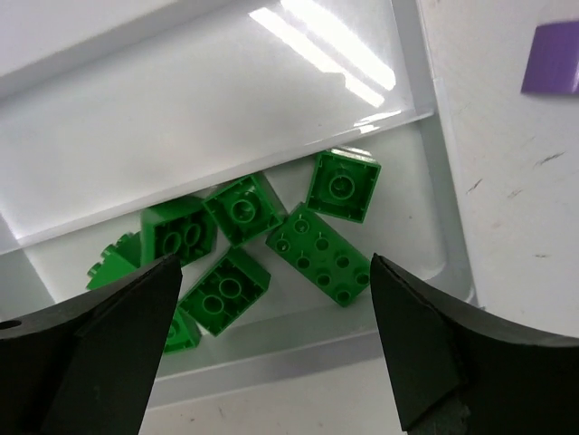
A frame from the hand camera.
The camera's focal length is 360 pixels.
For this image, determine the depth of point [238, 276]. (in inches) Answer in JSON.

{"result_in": 8.1}

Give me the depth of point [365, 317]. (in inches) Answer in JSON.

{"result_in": 8.1}

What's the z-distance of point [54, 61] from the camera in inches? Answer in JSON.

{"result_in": 7.5}

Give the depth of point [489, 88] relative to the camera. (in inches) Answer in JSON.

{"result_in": 7.3}

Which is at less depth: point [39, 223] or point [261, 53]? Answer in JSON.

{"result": "point [261, 53]"}

